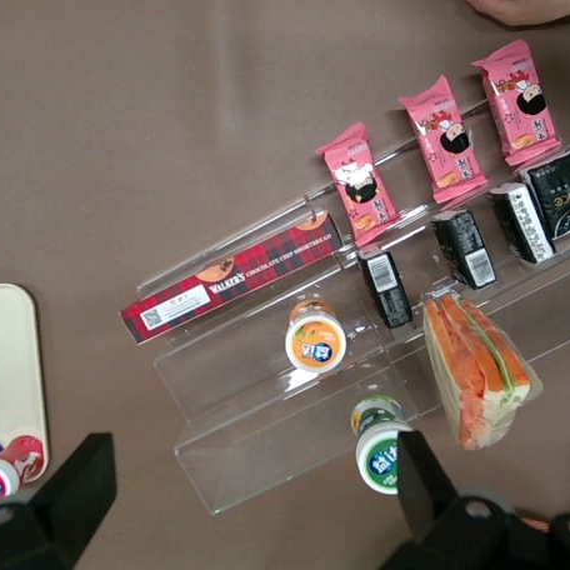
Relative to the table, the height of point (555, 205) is twelve centimetres.
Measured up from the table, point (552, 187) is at twelve centimetres.
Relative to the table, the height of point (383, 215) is six centimetres.
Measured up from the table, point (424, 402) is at two centimetres.
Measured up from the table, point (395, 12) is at zero centimetres.
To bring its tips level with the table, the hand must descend forty-five centimetres.
